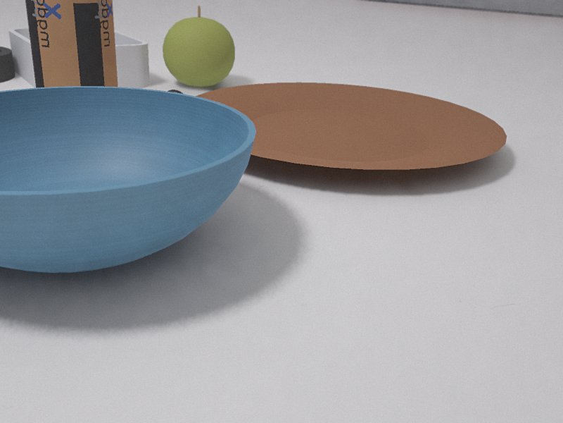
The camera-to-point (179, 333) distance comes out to 0.200 m.
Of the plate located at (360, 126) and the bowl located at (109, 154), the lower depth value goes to the bowl.
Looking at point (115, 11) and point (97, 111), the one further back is point (115, 11).
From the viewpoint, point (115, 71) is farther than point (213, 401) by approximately 0.222 m.
